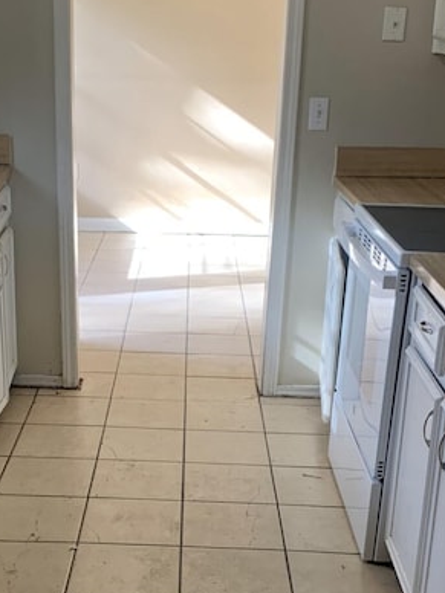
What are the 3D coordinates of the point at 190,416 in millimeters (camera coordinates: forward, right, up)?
(3916, -125, -469)

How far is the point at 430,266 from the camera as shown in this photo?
2511 mm

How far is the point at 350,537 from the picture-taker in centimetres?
301

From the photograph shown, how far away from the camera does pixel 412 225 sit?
3235mm

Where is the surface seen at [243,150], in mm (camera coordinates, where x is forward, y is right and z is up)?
(7408, 147, 1027)

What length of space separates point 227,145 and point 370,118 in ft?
11.5

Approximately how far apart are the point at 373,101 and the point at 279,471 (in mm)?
1468

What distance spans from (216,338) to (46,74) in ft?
5.32

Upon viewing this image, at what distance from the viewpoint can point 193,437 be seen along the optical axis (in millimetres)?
3714

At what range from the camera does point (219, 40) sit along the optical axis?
7251 mm

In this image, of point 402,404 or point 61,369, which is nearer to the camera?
point 402,404

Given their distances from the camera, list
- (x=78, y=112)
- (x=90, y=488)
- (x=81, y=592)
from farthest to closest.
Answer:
(x=78, y=112)
(x=90, y=488)
(x=81, y=592)

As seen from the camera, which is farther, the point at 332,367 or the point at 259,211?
the point at 259,211

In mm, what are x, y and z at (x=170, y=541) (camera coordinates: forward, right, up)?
(2926, -153, -726)

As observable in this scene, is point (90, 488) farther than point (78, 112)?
No

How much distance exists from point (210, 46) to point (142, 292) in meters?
2.25

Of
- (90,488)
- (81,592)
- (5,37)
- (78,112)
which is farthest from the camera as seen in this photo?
(78,112)

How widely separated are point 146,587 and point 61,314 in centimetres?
167

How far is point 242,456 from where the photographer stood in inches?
141

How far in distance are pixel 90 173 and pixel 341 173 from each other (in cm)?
371

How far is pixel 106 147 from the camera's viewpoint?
24.2 feet

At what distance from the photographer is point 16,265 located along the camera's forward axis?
4045 mm

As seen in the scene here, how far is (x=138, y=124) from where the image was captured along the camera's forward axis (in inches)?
289
